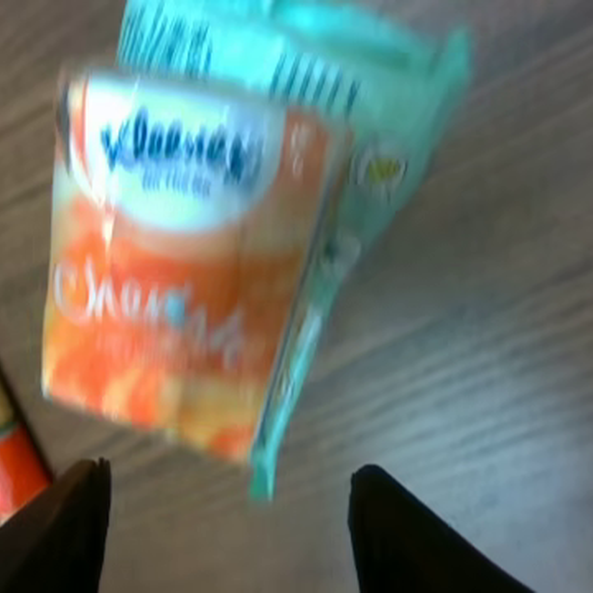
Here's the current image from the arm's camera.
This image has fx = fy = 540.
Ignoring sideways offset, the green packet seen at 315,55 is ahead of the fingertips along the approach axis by 4.6 centimetres.
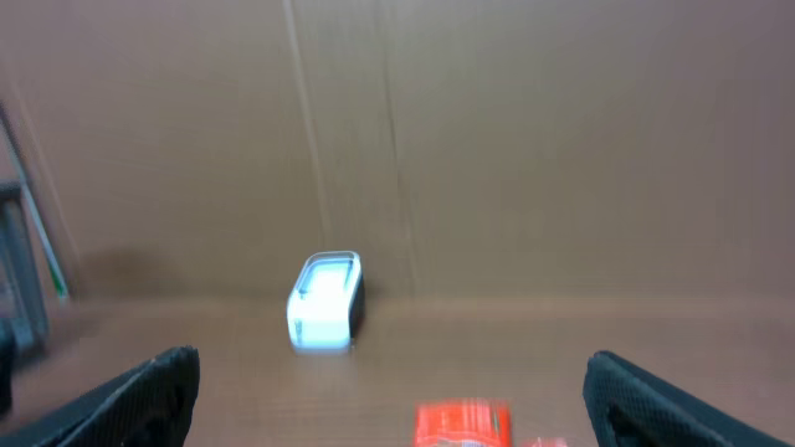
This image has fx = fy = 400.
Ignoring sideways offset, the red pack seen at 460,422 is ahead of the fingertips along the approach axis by 16.2 centimetres.
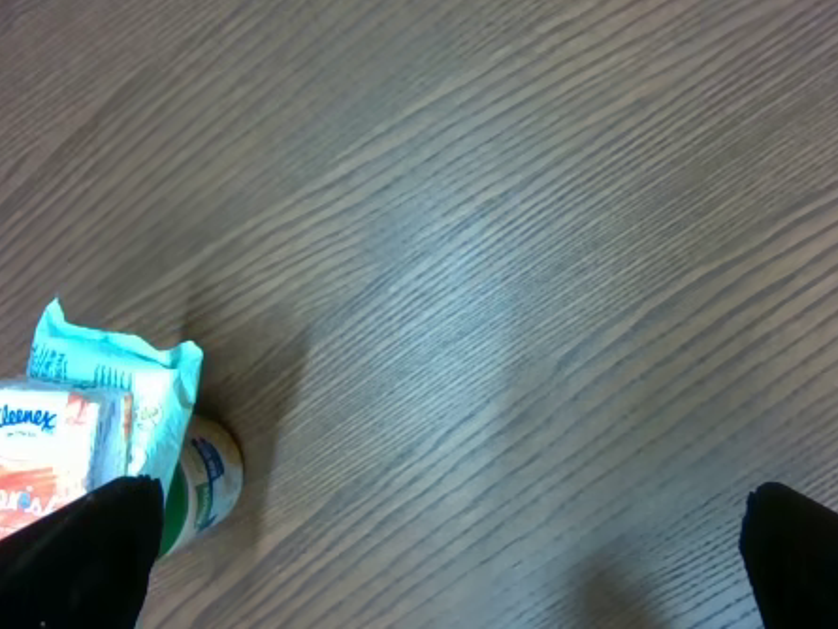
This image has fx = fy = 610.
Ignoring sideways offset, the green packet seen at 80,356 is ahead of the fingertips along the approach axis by 14.5 centimetres.
